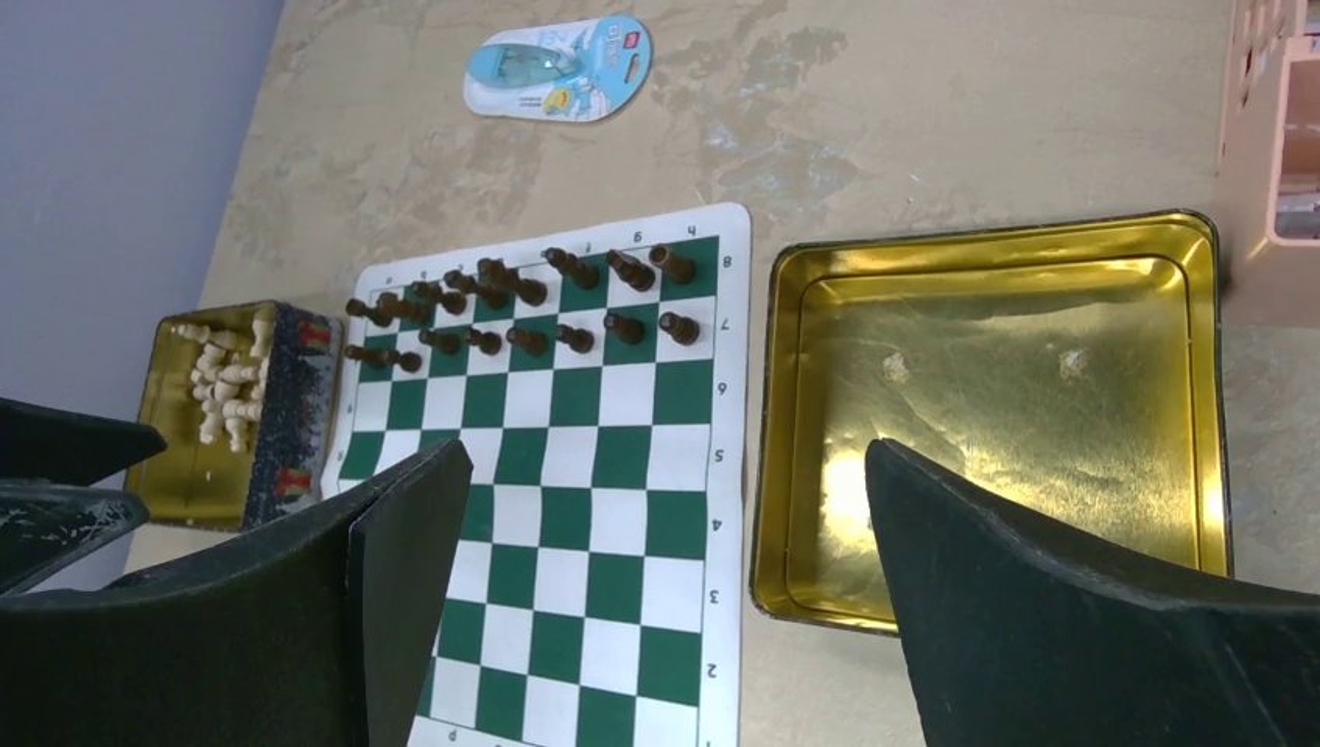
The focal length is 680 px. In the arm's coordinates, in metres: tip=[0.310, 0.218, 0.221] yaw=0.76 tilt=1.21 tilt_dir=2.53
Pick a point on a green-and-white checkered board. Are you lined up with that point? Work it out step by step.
Green-and-white checkered board: at (584, 660)
Spot straight below the gripper: (875, 514)
Error right in the image ≈ -0.168 m
Error up in the image ≈ -0.075 m
Image right, in the arm's axes = (cos(yaw), sin(yaw)) = (cos(0.76), sin(0.76)) = (0.725, 0.689)
Image up, in the arm's axes = (-sin(yaw), cos(yaw)) = (-0.689, 0.725)
Move = error right · image right + error up · image up = -0.168 · (0.725, 0.689) + (-0.075) · (-0.689, 0.725) = (-0.070, -0.170) m
Goal = tip + move = (0.310, 0.218) + (-0.070, -0.170) = (0.240, 0.048) m
Distance to move = √((-0.070)² + (-0.170)²) = 0.184 m
Lined up (within 0.02 m)? 0.184 ≥ 0.02, so no
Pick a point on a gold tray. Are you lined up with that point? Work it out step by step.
Gold tray: at (1011, 349)
Spot straight below the gripper: (875, 514)
Error right in the image ≈ 0.069 m
Error up in the image ≈ 0.072 m
Image right, in the arm's axes = (cos(yaw), sin(yaw)) = (cos(0.76), sin(0.76)) = (0.725, 0.689)
Image up, in the arm's axes = (-sin(yaw), cos(yaw)) = (-0.689, 0.725)
Move = error right · image right + error up · image up = 0.069 · (0.725, 0.689) + 0.072 · (-0.689, 0.725) = (0.000, 0.100) m
Goal = tip + move = (0.310, 0.218) + (0.000, 0.100) = (0.310, 0.318) m
Distance to move = √(0.000² + 0.100²) = 0.100 m
Lined up (within 0.02 m)? 0.100 ≥ 0.02, so no
